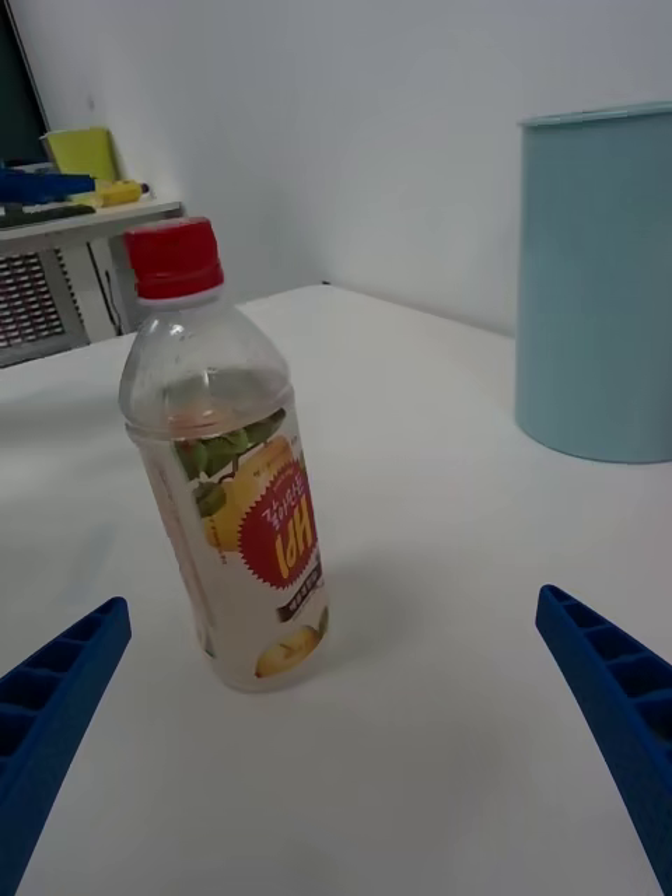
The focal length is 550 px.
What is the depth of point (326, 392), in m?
0.56
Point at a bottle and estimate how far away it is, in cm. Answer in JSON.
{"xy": [213, 417], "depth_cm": 19.2}
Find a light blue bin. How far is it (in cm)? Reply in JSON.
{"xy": [594, 353], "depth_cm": 36.1}
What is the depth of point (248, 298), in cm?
131.6
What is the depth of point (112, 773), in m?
0.24
